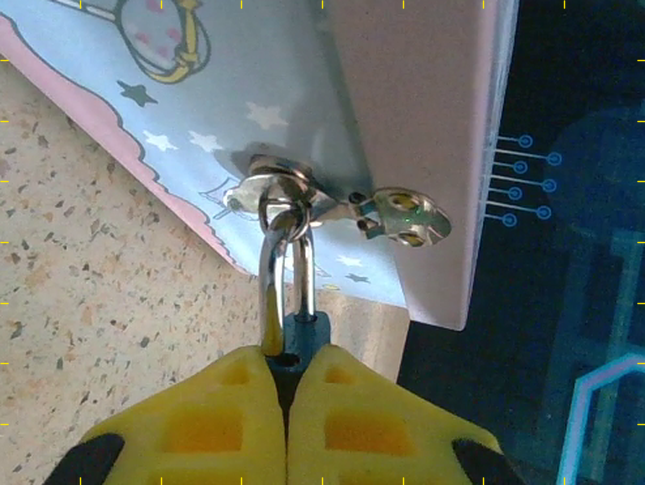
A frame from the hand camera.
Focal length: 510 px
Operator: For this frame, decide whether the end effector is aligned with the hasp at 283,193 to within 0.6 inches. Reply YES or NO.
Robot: NO
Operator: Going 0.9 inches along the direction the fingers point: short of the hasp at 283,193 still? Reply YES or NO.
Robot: NO
